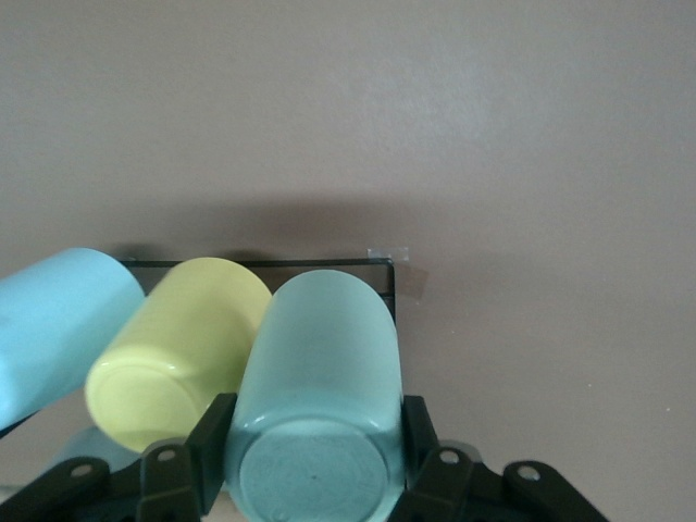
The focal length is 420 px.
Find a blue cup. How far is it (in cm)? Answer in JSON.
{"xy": [49, 327], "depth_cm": 19.5}
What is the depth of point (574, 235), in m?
0.30
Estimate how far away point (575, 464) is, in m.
0.35
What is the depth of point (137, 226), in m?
0.32
